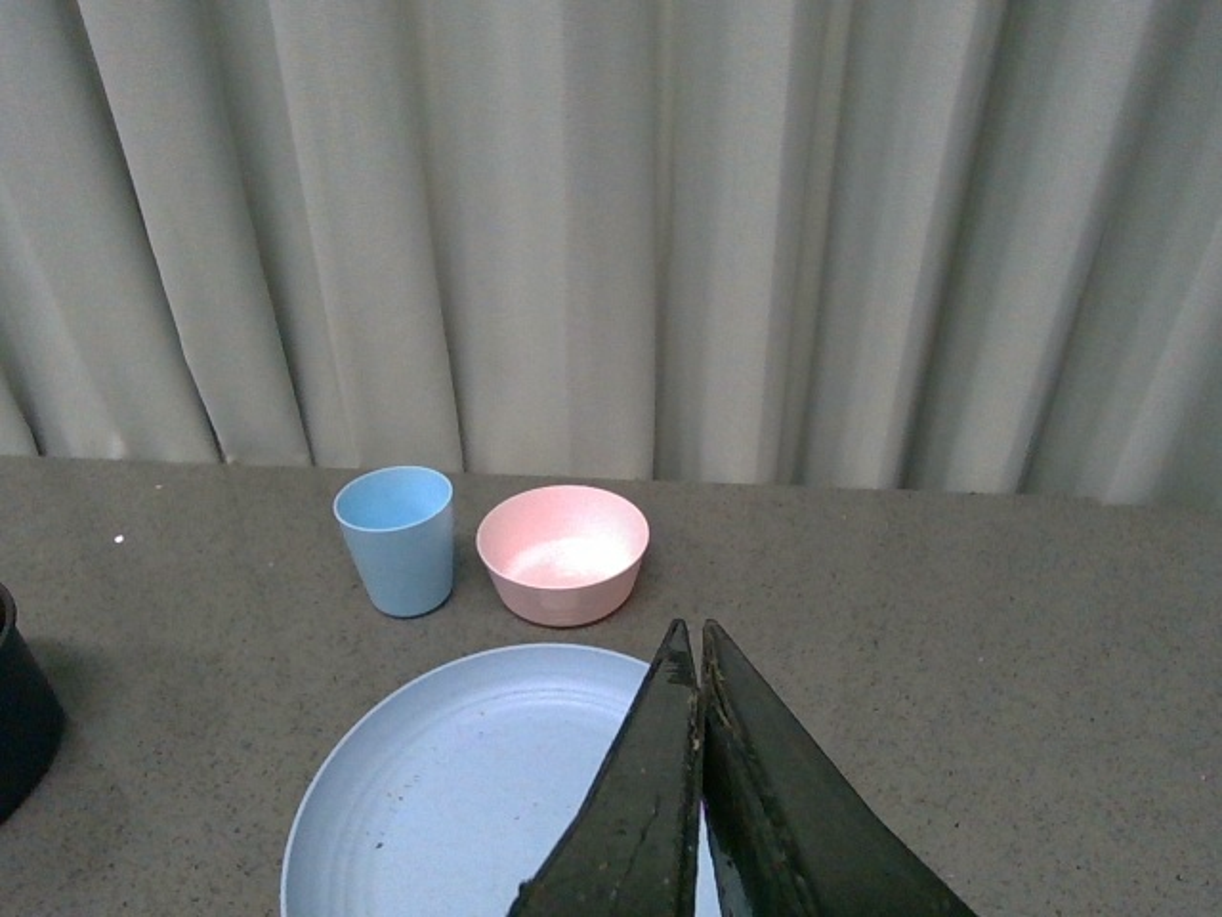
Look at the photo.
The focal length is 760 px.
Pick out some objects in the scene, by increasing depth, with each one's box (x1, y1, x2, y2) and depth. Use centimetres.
1. white plate: [281, 644, 647, 917]; 40.3 cm
2. black container: [0, 585, 65, 823]; 41.2 cm
3. blue cup: [332, 466, 454, 617]; 54.7 cm
4. pink bowl: [475, 485, 649, 627]; 58.6 cm
5. gray curtain: [0, 0, 1222, 506]; 59.7 cm

